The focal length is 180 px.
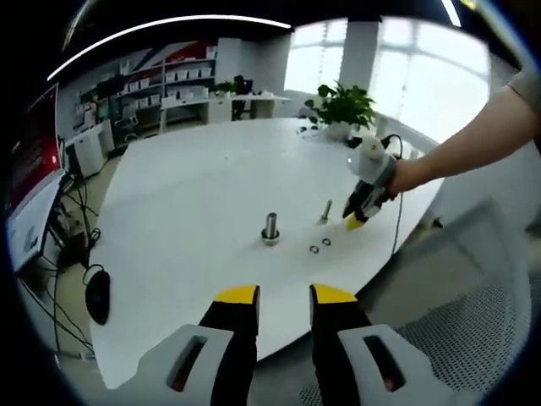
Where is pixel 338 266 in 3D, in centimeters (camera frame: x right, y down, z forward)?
(11.0, 11.4, 32.2)

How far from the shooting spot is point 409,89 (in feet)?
5.160

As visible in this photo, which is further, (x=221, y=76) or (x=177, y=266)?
(x=221, y=76)

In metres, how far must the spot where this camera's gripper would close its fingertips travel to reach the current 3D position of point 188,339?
0.083

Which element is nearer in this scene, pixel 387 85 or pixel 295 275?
pixel 295 275

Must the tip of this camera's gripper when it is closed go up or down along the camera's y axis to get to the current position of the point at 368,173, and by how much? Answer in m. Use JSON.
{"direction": "up", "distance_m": 0.105}

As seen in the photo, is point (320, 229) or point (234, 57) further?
point (234, 57)

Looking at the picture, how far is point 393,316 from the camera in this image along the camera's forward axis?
219 mm

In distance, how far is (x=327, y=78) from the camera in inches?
105.95

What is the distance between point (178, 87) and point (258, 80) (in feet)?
7.553

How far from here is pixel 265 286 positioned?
0.912 feet

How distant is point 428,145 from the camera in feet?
5.469

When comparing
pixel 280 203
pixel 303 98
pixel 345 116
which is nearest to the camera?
pixel 280 203

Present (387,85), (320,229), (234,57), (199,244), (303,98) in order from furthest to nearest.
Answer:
(234,57), (303,98), (387,85), (320,229), (199,244)

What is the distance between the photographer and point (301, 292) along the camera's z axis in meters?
0.275

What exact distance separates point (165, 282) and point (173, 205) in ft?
0.713

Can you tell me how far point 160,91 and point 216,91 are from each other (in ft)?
7.297

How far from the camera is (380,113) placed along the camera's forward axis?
210.0 cm

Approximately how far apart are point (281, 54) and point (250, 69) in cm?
124.3

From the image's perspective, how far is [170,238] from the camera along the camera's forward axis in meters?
0.322

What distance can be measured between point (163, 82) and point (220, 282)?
17.709 ft

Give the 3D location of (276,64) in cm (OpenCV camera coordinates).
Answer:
(-13.0, -362.6, 352.2)

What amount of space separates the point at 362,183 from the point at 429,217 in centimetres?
220.6

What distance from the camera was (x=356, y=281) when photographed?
0.973 feet

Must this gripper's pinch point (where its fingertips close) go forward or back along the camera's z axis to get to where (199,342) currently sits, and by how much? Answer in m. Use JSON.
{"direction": "back", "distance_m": 0.072}

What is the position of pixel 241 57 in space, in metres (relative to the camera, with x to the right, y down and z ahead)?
(-1.165, -4.271, 3.729)

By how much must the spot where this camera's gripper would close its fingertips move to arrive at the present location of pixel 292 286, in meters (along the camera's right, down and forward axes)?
(0.020, 0.084, 0.158)
